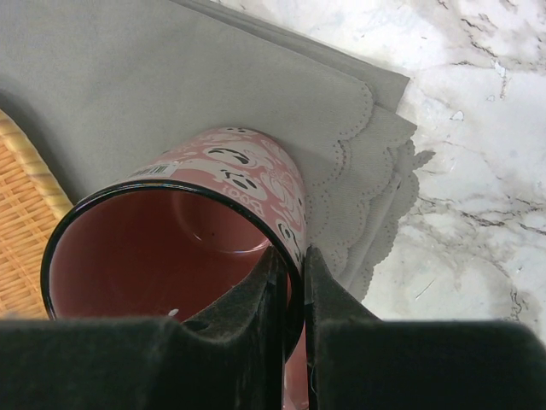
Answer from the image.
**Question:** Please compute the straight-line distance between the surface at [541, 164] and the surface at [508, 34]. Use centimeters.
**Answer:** 8.2 cm.

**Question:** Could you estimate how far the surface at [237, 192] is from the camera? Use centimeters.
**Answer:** 12.0 cm.

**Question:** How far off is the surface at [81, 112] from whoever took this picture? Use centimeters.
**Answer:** 22.7 cm.

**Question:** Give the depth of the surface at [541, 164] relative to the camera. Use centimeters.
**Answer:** 21.6 cm.

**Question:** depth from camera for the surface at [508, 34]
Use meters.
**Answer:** 0.194 m.

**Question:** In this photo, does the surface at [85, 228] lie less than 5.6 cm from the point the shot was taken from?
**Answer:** Nope.

